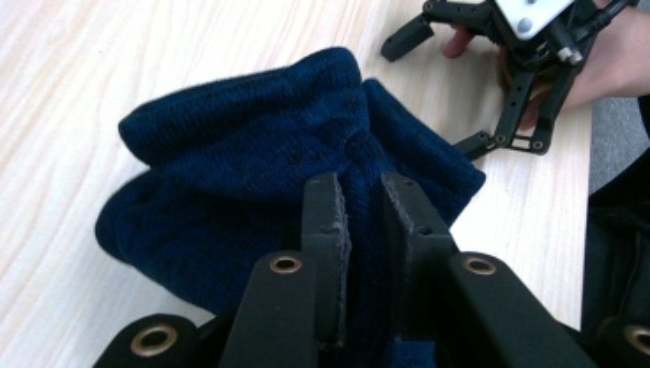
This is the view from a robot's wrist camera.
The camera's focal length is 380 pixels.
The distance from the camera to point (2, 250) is 23 centimeters.
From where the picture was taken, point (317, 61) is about 15 centimeters away.
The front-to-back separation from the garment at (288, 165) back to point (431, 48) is 19 centimeters.
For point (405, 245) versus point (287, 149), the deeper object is point (287, 149).
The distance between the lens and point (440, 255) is 8 centimeters.
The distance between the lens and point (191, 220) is 16 centimeters.
